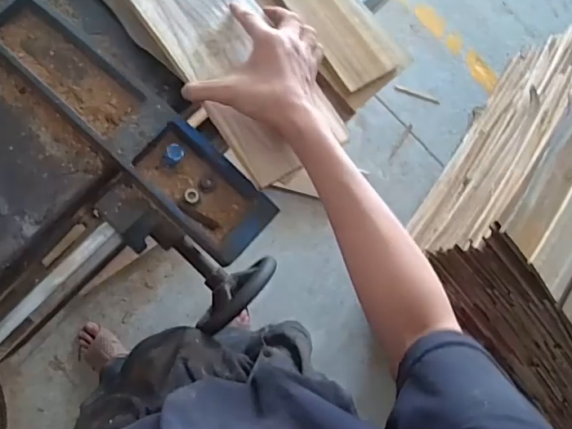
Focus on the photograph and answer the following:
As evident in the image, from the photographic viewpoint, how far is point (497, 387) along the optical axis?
0.30m

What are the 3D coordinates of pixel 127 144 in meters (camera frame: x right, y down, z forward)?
(-0.165, -0.076, 0.508)

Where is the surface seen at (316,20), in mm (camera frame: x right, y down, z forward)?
(47, -242, 604)

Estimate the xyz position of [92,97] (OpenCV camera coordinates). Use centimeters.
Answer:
(-21.6, -13.6, 53.2)

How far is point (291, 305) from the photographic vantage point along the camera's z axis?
1.51 metres

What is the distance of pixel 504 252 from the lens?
81.6cm

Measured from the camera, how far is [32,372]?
4.050ft

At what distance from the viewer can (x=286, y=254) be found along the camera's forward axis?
1.47 meters

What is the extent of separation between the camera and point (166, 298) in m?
1.35

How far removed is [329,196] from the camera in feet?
1.51

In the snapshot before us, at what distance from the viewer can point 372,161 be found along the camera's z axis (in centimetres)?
155.3

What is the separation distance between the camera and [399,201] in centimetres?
167.5
